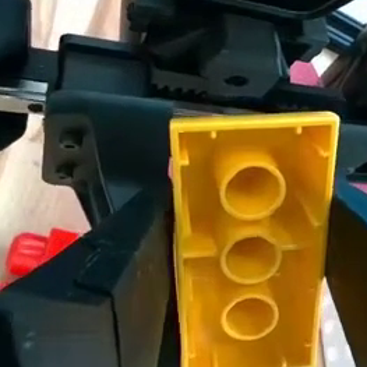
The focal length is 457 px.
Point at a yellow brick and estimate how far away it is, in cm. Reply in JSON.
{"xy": [252, 231], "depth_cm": 9.0}
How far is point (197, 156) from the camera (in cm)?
8.8
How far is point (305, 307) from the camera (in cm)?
10.0
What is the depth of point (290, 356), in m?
0.106
